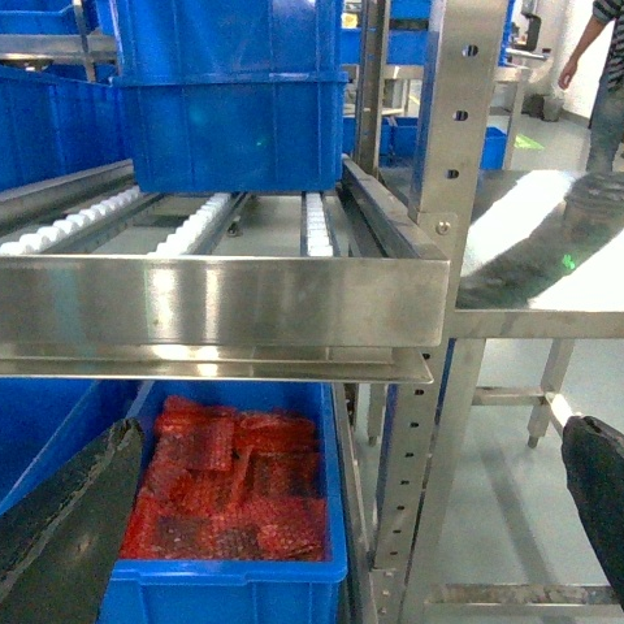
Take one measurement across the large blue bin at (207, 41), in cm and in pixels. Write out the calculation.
Physical size ≈ 31.3 cm
Edges: (120, 41), (338, 41)
Size in the image = 338 - 120 = 218 px
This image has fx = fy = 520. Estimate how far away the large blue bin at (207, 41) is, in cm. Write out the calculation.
Depth = focal length × physical size / size in the image = 520 × 31.3 / 218 = 74.7 cm
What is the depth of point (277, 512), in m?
0.763
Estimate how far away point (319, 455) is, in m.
0.933
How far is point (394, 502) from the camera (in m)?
0.693
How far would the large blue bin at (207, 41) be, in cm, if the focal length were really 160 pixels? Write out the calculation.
Depth = focal length × physical size / size in the image = 160 × 31.3 / 218 = 23.0 cm
